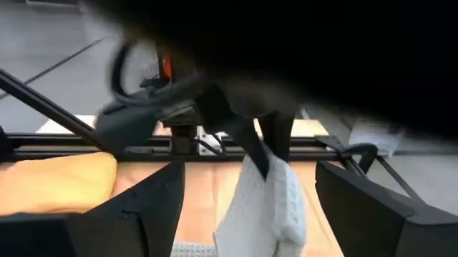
if the hand moves 4 centimetres straight ahead, does it still fall short of the hanging cloth at <268, 203>
Return a boolean.
Answer: False
Is the gripper currently to the right of the hanging cloth at <268, 203>, so that it must move left? Return a boolean.
Answer: False
For the hand to aim right at the hanging cloth at <268, 203>, up or down according to its camera?
Answer: Down
